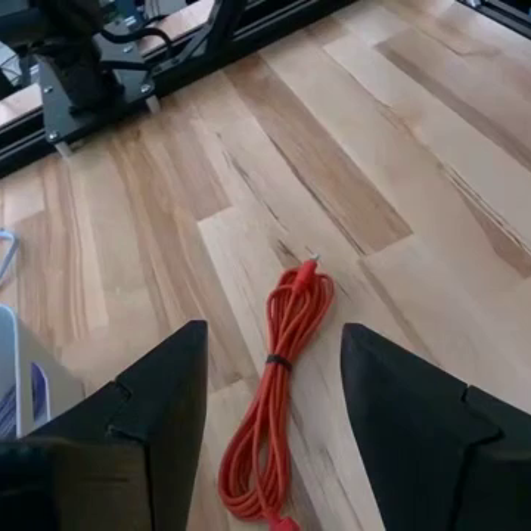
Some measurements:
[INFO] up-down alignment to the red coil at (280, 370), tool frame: 3.7 inches down.
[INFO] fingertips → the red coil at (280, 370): 6.7 inches.
